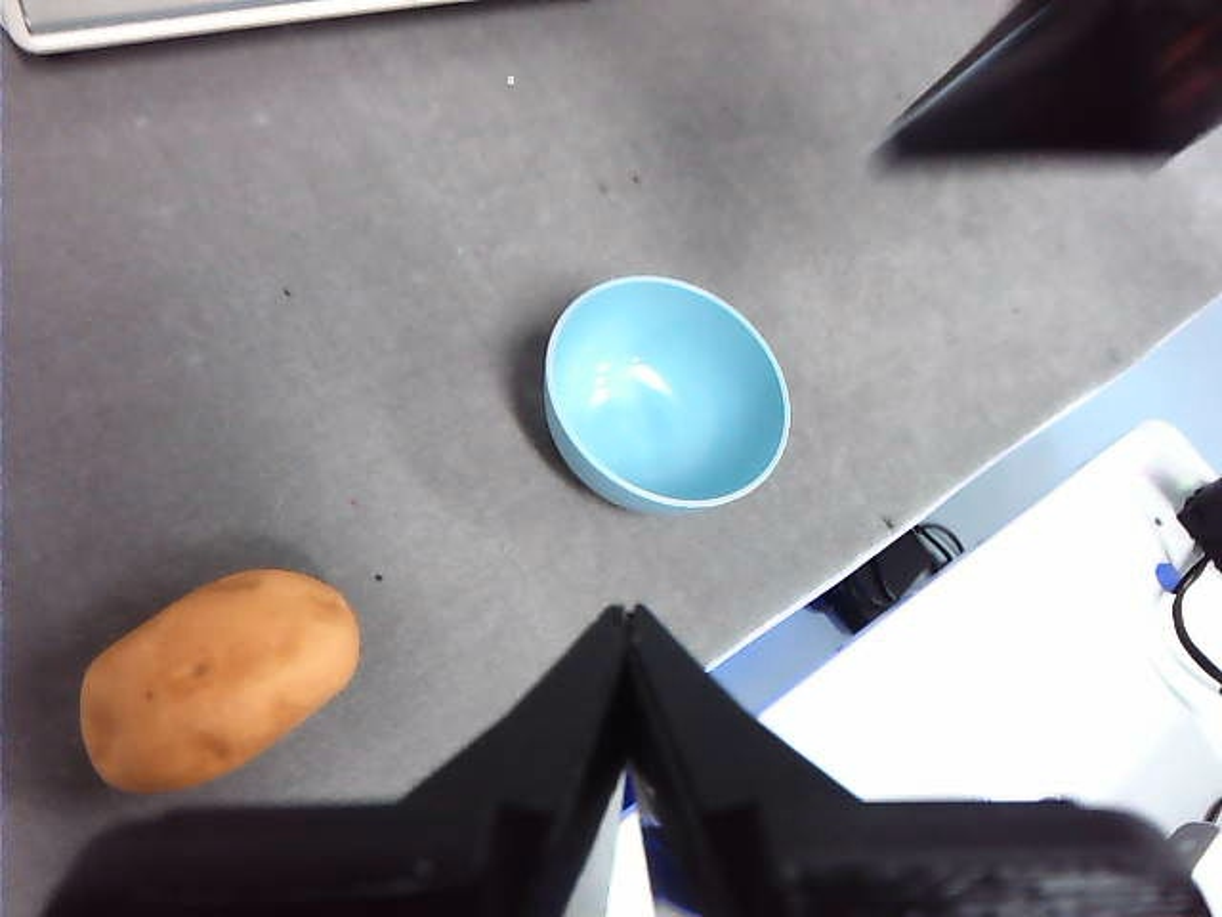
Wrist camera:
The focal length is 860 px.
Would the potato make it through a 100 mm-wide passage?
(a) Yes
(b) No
(a) Yes
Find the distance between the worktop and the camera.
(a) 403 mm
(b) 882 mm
(a) 403 mm
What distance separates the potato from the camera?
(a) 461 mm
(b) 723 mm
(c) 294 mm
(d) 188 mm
(c) 294 mm
